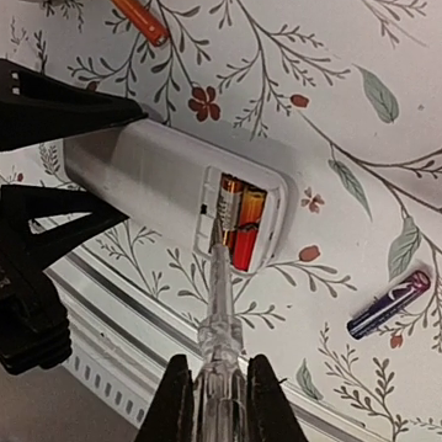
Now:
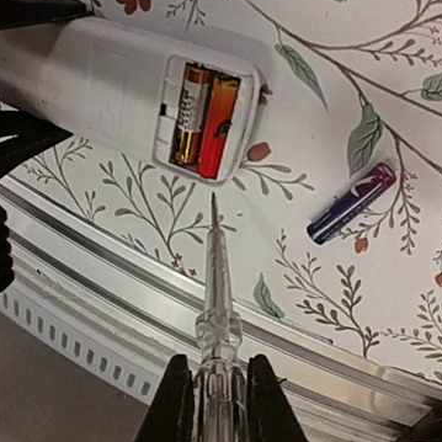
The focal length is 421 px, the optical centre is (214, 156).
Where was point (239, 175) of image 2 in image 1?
[290, 272]
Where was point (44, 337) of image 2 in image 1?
[100, 393]
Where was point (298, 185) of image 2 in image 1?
[342, 285]
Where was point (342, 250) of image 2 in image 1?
[379, 345]
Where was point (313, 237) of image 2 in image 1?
[352, 332]
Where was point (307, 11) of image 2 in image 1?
[358, 131]
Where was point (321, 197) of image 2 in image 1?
[363, 297]
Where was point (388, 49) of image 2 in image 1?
[429, 168]
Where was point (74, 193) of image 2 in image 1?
[142, 272]
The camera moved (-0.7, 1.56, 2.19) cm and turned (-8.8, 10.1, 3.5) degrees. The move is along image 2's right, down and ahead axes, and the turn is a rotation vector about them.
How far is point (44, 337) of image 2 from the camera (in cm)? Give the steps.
Match in image 1: (100, 393)
Lens distortion: too large to triangulate
Depth by eye ≈ 27.2 cm
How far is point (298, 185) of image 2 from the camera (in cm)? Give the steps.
Match in image 1: (342, 285)
Lens distortion: too large to triangulate
Depth by eye ≈ 17.6 cm
